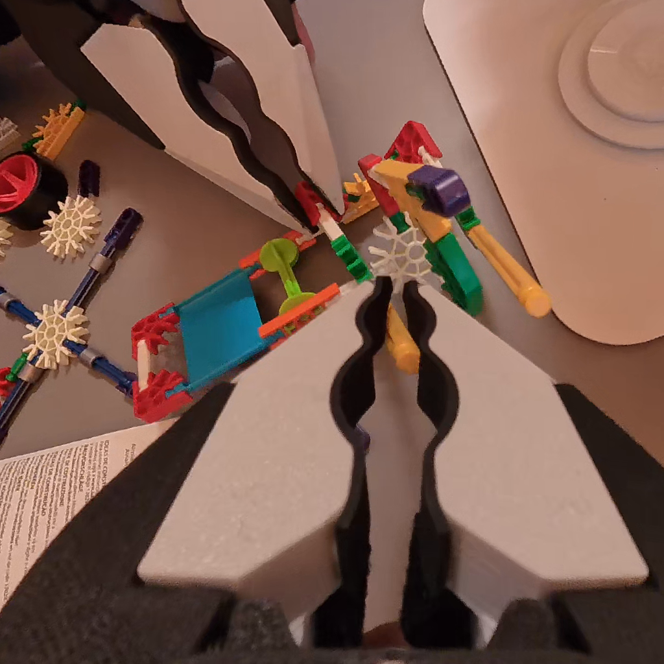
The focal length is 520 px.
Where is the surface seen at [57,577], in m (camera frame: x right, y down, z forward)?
(-0.032, 0.030, 0.068)

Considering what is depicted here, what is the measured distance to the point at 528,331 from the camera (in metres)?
0.213

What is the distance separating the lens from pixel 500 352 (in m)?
0.099

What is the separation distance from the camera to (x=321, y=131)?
20.6 cm

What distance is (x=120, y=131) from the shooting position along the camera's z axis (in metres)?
0.341

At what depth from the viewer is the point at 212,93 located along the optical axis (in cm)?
24.1

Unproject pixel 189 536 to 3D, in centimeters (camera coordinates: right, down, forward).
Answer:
(-1.7, 2.6, 7.1)

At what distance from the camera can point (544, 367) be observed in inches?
8.12

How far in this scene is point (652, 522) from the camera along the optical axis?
65mm

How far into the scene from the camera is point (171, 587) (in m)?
0.066

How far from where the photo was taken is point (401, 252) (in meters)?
0.205
